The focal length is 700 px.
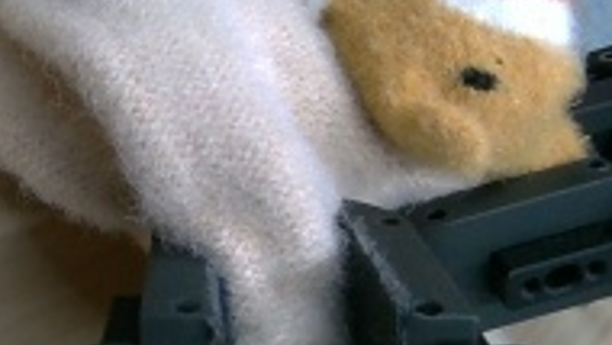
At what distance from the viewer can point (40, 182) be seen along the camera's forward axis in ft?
0.313

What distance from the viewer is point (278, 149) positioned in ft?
0.293

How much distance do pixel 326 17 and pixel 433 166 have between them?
0.086ft

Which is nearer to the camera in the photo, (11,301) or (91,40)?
(91,40)

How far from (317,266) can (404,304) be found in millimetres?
18

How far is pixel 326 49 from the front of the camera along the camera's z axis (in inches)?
4.03

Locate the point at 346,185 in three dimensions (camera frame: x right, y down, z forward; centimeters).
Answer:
(0.5, 0.2, 10.1)

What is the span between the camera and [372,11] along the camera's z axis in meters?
0.103

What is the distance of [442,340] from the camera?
0.073 m

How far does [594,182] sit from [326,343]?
0.043 meters

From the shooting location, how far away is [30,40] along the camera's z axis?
88 mm

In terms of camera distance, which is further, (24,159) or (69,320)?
(69,320)

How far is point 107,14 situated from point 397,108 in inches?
1.62

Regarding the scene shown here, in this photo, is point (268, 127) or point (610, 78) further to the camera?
point (610, 78)

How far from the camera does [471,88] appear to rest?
0.333ft

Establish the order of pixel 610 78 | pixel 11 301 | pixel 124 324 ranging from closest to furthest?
pixel 124 324, pixel 11 301, pixel 610 78

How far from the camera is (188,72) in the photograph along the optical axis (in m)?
0.087

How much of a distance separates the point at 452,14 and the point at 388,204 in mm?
28

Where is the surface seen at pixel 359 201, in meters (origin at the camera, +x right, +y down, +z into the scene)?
(0.007, 0.004, 0.102)

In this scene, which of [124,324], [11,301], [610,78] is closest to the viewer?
[124,324]

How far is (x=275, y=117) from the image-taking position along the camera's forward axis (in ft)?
0.298

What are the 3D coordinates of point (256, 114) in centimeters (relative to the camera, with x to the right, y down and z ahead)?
(-0.7, -0.7, 8.9)
